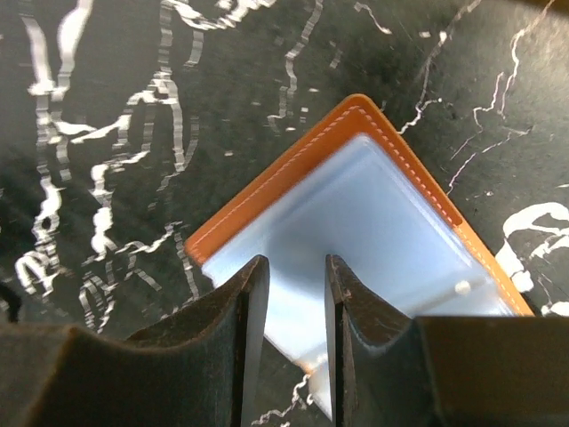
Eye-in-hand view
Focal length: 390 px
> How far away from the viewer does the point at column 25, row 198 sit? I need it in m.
0.221 m
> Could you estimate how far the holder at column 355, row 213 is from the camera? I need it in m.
0.138 m
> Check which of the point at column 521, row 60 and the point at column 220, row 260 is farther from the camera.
the point at column 220, row 260
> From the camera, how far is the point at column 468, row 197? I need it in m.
0.129 m
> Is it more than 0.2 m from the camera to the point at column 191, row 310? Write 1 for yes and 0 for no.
0
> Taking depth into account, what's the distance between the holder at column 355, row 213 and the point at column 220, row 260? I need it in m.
0.069 m
